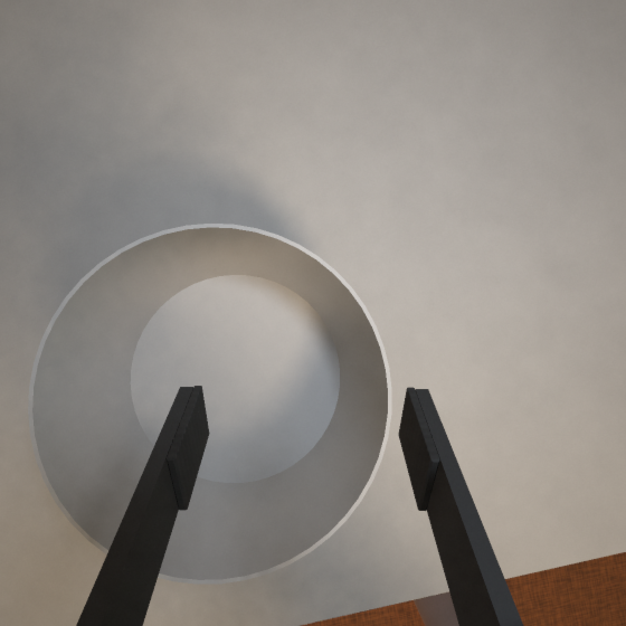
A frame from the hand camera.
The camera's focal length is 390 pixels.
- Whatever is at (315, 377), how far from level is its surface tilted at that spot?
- 0 deg.
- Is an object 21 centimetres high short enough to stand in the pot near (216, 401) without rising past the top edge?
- No.
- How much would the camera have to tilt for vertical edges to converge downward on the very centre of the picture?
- 4 deg.
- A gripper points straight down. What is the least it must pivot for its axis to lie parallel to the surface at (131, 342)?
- 12 deg.
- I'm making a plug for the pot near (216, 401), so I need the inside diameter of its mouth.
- 22 centimetres.
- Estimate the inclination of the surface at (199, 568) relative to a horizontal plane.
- 86 deg.
